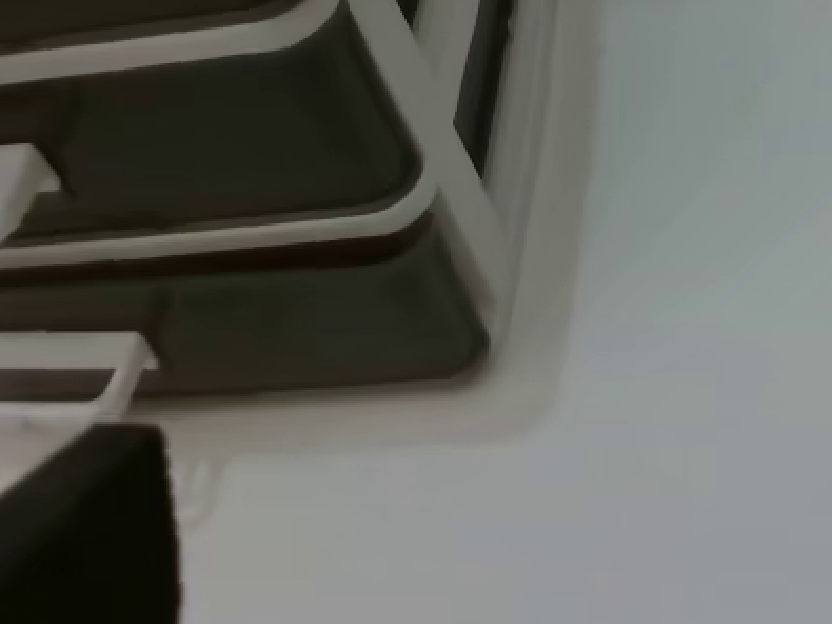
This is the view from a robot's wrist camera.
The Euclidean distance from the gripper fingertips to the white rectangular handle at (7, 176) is 0.344 meters.
